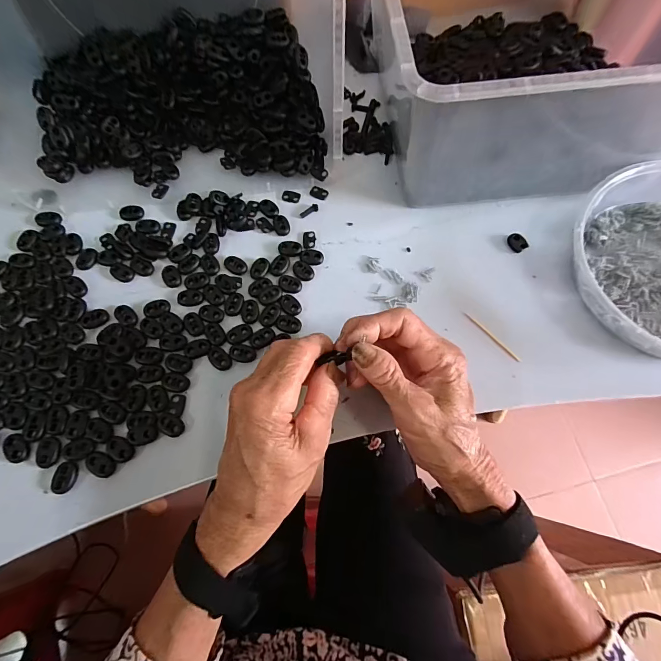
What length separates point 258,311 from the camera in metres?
0.32

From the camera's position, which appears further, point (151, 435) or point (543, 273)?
point (543, 273)

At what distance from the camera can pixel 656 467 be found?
1.72m

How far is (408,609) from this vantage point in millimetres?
379

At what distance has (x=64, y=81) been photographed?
353 millimetres

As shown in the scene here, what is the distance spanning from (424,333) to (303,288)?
0.422 ft

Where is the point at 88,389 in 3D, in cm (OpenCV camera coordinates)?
(-19.3, 4.7, 29.0)

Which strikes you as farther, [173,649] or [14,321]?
[14,321]

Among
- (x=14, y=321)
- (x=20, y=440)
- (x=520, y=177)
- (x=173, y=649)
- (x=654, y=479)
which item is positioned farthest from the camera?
(x=654, y=479)

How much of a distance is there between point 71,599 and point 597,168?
1139 mm

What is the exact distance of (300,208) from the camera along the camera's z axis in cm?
36.1

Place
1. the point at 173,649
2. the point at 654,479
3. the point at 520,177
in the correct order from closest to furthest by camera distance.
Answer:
the point at 173,649, the point at 520,177, the point at 654,479

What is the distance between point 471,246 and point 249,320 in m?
0.22

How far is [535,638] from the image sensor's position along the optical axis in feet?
0.76

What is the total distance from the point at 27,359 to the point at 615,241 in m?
0.52

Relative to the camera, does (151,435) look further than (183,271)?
No

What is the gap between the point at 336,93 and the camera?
29.9cm

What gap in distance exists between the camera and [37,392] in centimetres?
28.7

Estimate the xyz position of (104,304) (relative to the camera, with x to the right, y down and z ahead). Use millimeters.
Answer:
(-197, -23, 318)

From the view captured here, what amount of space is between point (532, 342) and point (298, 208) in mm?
249

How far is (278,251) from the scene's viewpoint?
34.0 centimetres

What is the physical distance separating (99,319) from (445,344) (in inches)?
11.07

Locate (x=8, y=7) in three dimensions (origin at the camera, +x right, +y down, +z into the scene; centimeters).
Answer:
(-28.2, -28.3, 32.0)
